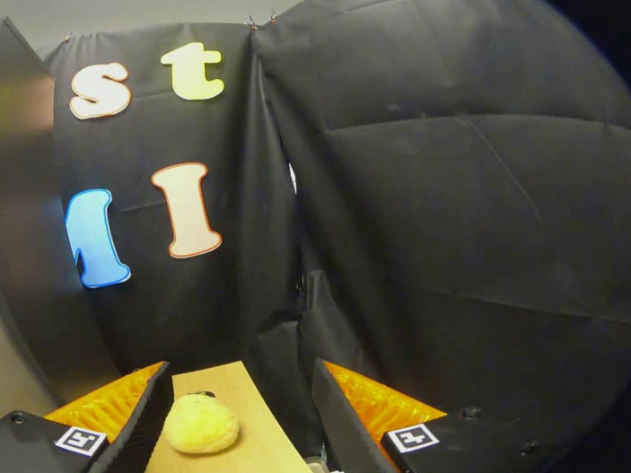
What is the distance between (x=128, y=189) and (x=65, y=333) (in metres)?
0.529

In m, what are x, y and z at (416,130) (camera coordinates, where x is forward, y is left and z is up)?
(0.547, -0.225, 0.247)

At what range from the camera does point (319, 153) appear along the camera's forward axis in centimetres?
76.2

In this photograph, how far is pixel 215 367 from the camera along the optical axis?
0.765 meters

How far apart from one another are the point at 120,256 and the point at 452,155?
2.863ft

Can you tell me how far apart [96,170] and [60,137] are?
6.51 inches

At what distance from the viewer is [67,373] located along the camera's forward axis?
0.252 metres

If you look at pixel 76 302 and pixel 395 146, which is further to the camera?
pixel 395 146

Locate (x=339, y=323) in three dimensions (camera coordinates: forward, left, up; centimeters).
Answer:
(83.7, -8.3, -29.4)

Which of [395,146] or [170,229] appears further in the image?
[170,229]

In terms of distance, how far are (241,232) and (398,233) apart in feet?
1.698

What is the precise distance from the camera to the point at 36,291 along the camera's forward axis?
241 mm

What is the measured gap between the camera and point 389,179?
2.022 ft

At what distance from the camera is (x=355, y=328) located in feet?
2.598

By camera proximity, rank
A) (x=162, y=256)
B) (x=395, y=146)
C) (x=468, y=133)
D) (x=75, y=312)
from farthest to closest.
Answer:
(x=162, y=256), (x=395, y=146), (x=468, y=133), (x=75, y=312)

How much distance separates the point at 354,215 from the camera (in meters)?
0.714

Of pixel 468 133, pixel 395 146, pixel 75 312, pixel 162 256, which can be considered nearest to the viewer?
pixel 75 312

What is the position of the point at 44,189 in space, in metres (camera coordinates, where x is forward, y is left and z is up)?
(0.314, 0.440, 0.099)

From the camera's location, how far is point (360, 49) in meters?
0.579

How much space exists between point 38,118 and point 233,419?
2.576 feet

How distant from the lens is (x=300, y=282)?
36.96 inches

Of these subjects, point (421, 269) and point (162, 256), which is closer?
point (421, 269)

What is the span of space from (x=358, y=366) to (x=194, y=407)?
486 millimetres
